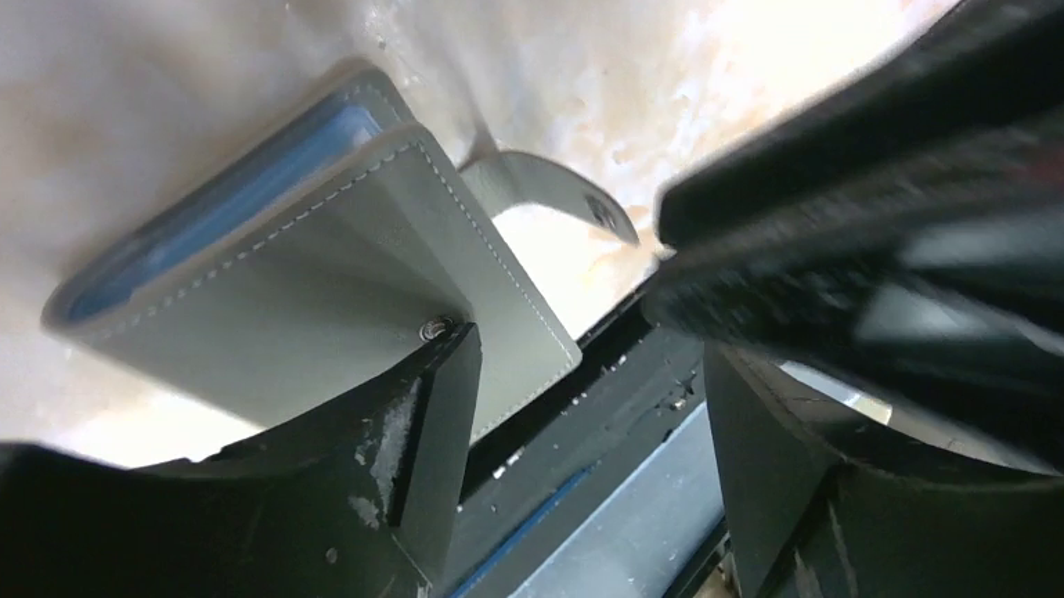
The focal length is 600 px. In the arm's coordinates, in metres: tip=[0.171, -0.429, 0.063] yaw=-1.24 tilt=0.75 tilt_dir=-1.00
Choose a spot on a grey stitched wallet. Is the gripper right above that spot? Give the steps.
Grey stitched wallet: pixel (264, 296)
Spot straight below the gripper: (538, 303)
Gap right in the picture ~ -0.059 m
Gap up in the picture ~ 0.033 m
Picture right, in the arm's axes = (cos(yaw), sin(yaw)) = (cos(-1.24), sin(-1.24)) = (0.325, -0.946)
Picture up, in the arm's axes = (-sin(yaw), cos(yaw)) = (0.946, 0.325)
Move = gap right * picture right + gap up * picture up = -0.059 * (0.325, -0.946) + 0.033 * (0.946, 0.325) = (0.012, 0.067) m
Target = tip + move = (0.171, -0.429) + (0.012, 0.067) = (0.183, -0.362) m
Distance to move = sqrt(0.012**2 + 0.067**2) = 0.068 m
Lined up (within 0.02 m)? 0.068 >= 0.02, so no
